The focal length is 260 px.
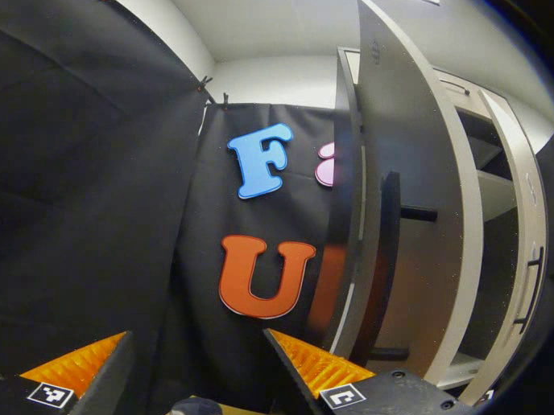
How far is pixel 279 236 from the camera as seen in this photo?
954 millimetres

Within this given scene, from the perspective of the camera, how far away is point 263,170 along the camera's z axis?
105.7 cm

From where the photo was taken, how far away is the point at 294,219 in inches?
38.21

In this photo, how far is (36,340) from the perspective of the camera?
0.326 metres

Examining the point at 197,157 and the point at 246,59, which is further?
the point at 246,59

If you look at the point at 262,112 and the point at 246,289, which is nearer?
the point at 246,289

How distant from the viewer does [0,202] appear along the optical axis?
0.288 metres

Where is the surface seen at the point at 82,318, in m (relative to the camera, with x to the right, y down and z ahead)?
(-0.491, 0.339, 0.473)

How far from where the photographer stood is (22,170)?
337 mm

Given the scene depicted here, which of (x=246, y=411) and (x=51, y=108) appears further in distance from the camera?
(x=246, y=411)

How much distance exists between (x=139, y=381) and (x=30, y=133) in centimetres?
96.6

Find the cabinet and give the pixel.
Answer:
(479,250)

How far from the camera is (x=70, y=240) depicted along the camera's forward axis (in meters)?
0.464

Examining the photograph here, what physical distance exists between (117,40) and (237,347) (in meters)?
1.273

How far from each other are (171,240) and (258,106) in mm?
830

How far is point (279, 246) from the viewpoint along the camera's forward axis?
927mm

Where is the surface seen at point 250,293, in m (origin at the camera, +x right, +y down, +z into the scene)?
(-0.082, 0.352, 0.878)

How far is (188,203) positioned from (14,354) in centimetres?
85.1
